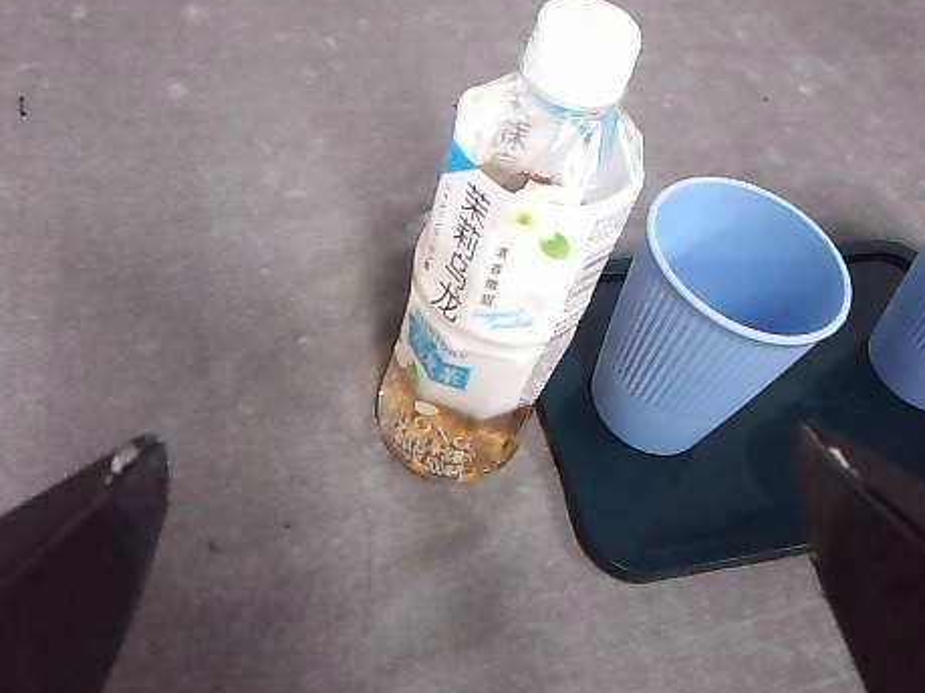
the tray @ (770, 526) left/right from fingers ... 12.3 cm to the right
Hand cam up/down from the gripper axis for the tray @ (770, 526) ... down
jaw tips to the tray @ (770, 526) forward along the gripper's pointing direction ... 22.2 cm
